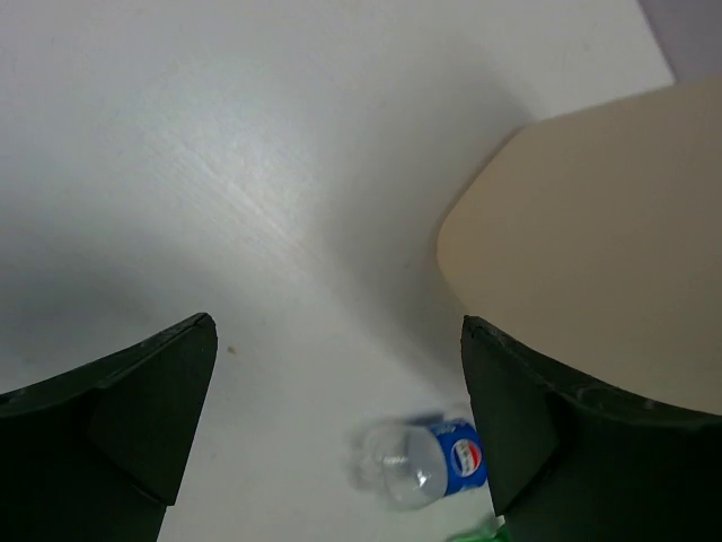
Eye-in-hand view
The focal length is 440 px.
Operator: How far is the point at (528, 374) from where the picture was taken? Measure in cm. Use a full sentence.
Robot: From where the picture was taken, the point at (528, 374) is about 9 cm away.
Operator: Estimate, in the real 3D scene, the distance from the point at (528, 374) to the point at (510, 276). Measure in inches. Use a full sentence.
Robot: The real-world distance between the point at (528, 374) and the point at (510, 276) is approximately 8 in.
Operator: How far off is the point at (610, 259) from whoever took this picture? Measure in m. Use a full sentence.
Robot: The point at (610, 259) lies at roughly 0.22 m from the camera.
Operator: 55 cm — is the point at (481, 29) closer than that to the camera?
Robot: yes
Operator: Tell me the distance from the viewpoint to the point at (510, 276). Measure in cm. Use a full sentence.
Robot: From the lens, the point at (510, 276) is about 28 cm away.
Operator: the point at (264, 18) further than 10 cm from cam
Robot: yes
